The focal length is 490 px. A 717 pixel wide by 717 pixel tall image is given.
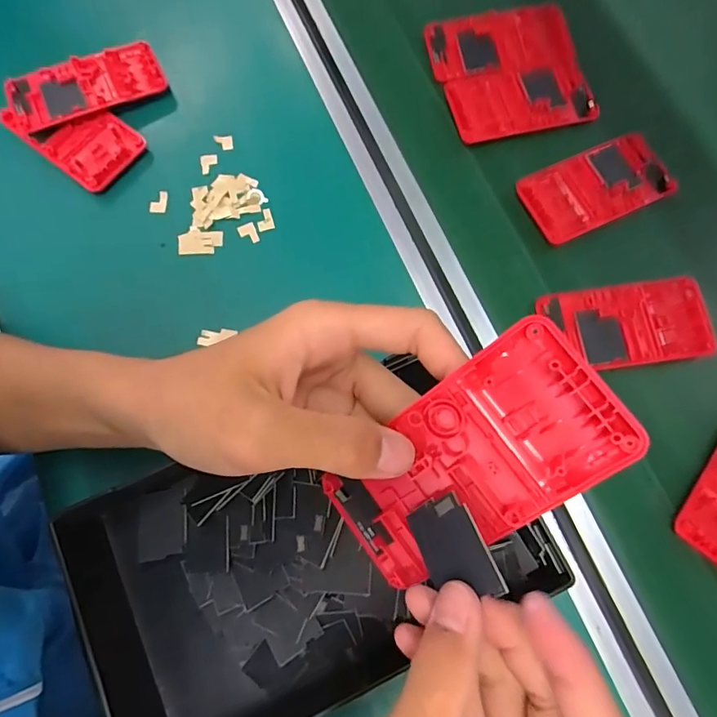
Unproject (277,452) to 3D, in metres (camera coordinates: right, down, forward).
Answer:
(-0.030, 0.034, 0.179)

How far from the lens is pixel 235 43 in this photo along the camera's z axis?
0.552 meters

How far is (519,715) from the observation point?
0.180m

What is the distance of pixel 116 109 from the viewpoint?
40.5 cm

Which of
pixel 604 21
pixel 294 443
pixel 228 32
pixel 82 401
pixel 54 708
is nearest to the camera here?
pixel 294 443

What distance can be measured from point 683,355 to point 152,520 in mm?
388

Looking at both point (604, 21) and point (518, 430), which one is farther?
point (604, 21)

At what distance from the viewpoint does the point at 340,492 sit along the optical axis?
0.217 meters

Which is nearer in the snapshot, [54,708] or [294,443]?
[294,443]

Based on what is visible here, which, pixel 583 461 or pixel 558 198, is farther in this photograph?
pixel 558 198

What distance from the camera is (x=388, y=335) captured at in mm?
200

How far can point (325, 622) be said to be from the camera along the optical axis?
289 millimetres

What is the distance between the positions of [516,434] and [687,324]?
10.21 inches

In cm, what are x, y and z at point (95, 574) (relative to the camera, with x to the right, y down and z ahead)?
(-17.7, 14.5, 32.7)

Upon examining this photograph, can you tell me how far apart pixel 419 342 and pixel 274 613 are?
0.198 metres

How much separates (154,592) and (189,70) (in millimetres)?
566

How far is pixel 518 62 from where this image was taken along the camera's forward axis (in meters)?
0.426

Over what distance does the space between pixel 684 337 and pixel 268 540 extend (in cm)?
32.8

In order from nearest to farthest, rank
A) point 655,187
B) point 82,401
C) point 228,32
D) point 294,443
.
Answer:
point 294,443, point 82,401, point 655,187, point 228,32

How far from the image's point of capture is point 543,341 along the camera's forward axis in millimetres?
175

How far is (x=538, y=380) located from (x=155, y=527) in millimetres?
258

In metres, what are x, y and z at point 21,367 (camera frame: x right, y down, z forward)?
(-0.179, 0.005, 0.258)

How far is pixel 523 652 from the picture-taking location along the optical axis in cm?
17.5
